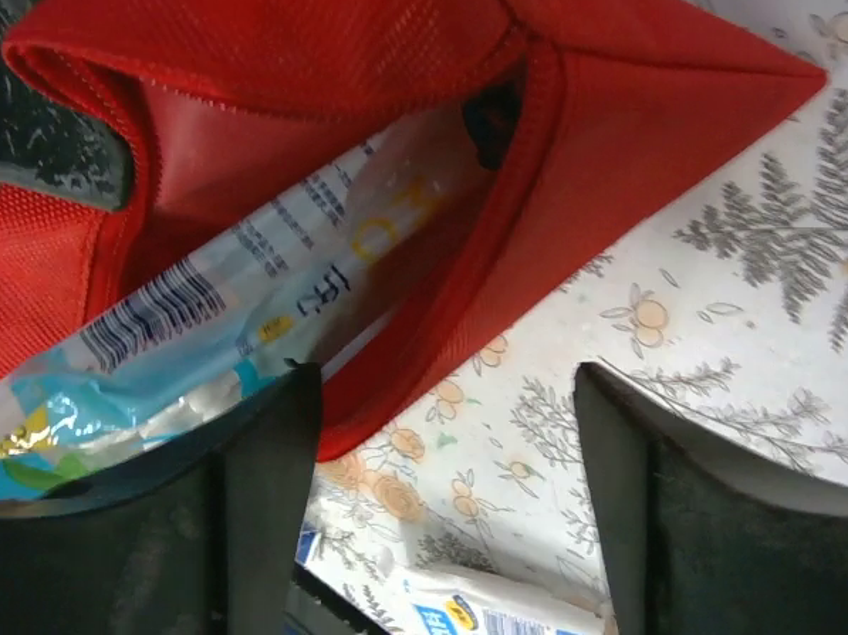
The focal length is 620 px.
**Question:** Is 7.9 centimetres more than the distance from the fingertips to the packet at (x=239, y=314)? Reply YES or NO.
**Answer:** YES

**Question:** Report the depth value at the red pouch at (x=247, y=58). Roughly is fine. Tell me briefly.
**Answer:** The distance between the lens and the red pouch at (x=247, y=58) is 7 centimetres.

**Question:** does the tool need to go right to center on the red pouch at (x=247, y=58)
Reply YES or NO.
**Answer:** NO

